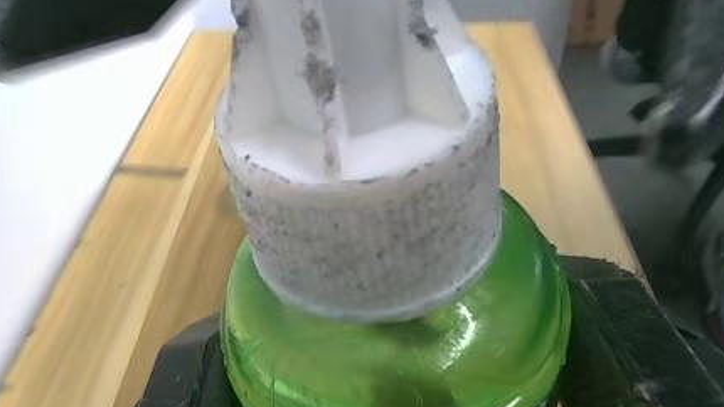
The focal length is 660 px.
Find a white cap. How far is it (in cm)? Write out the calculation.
Position in the image: (356, 120)
Edges: (228, 90), (494, 90)
Span in the image = 494 - 228 = 266 px
Actual span ≈ 2.4 cm
Distance = focal length * actual span / span in the image = 660 * 2.4 / 266 = 6.0 cm
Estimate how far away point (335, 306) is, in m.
0.06
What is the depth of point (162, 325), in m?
0.27
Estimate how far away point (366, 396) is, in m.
0.07
